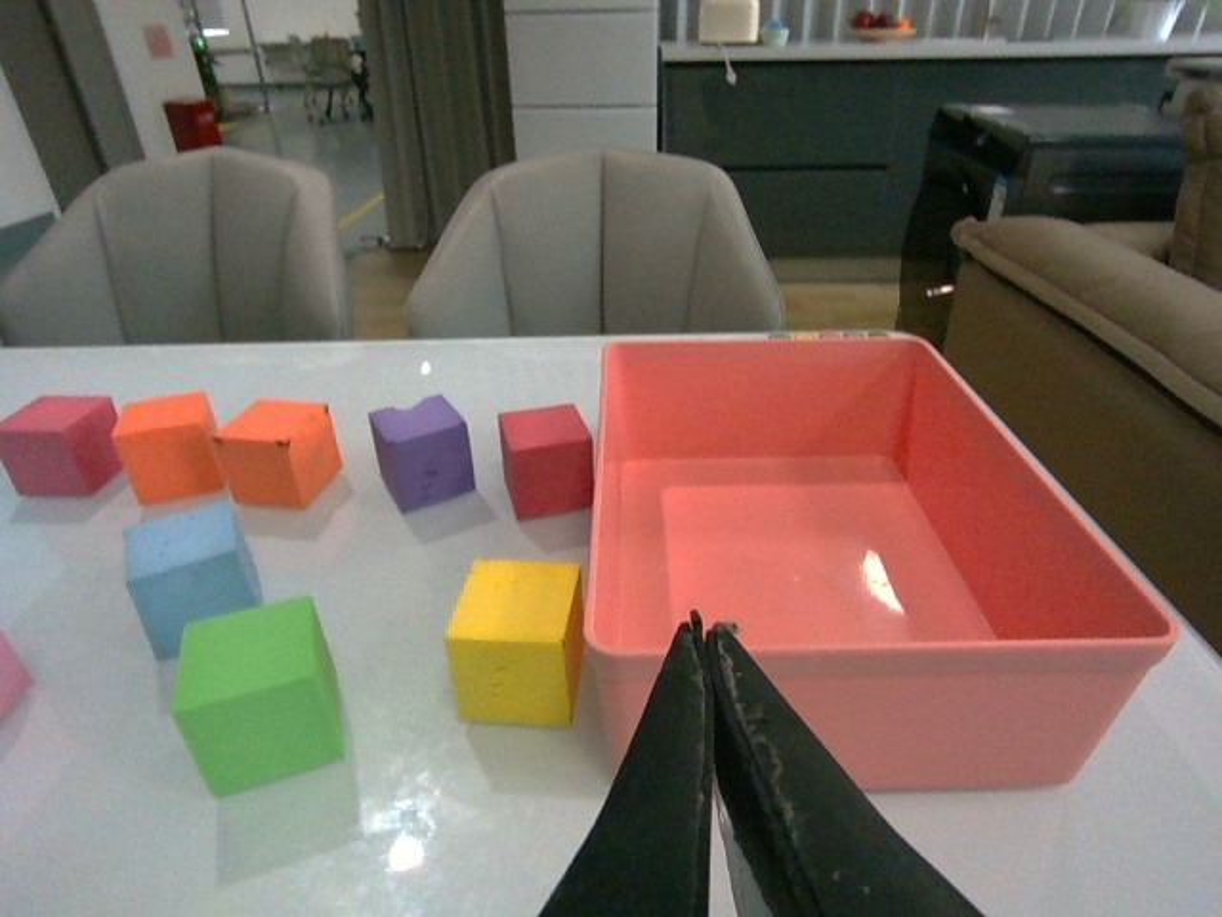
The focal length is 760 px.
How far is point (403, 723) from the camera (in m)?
0.41
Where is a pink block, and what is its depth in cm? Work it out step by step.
Pixel: (58, 447)
Endpoints: (61, 396), (61, 495)
Apparent size = 495 - 396 = 99 px
Real size ≈ 8.2 cm
Distance = focal length * real size / apparent size = 760 * 8.2 / 99 = 62.9 cm
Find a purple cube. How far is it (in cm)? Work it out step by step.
Pixel: (422, 440)
Endpoints: (413, 407), (436, 501)
Apparent size = sqrt((436 - 413)^2 + (501 - 407)^2) = 97 px
Real size ≈ 7.5 cm
Distance = focal length * real size / apparent size = 760 * 7.5 / 97 = 58.8 cm
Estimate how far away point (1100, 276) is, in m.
1.25
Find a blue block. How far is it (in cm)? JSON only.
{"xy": [193, 572], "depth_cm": 43.6}
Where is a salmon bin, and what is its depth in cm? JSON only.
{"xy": [821, 495], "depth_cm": 59.1}
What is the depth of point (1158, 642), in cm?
30.5
